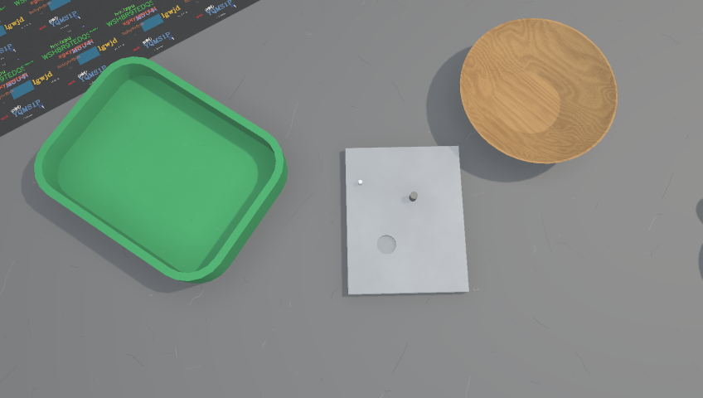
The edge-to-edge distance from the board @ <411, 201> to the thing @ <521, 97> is 3.2 cm.
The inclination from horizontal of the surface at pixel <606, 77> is 47 degrees.
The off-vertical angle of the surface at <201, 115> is 90 degrees.
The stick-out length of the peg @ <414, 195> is 1.2 cm.
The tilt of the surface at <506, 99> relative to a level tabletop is 0 degrees.
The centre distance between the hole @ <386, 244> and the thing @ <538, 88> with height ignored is 22.2 cm.
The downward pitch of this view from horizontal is 77 degrees.
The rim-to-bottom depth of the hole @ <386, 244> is 0.4 cm.
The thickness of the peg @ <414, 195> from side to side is 0.8 cm.
